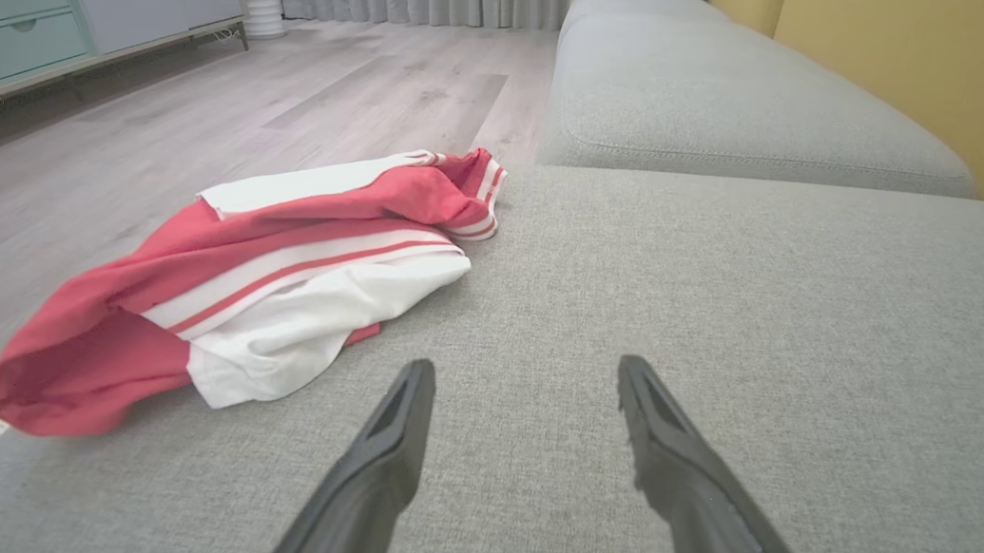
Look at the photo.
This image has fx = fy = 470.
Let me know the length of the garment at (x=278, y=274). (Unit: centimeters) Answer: 24.5
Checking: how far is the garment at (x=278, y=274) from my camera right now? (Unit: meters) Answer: 0.203
